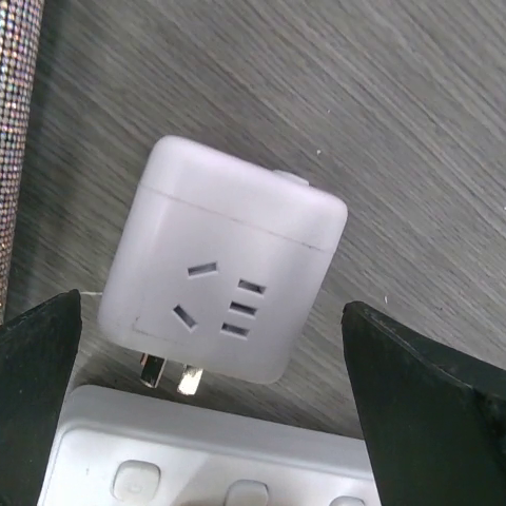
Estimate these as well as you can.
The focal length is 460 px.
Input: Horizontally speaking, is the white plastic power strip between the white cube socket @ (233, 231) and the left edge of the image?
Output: Yes.
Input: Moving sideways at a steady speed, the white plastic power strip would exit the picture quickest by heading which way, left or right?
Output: Left.
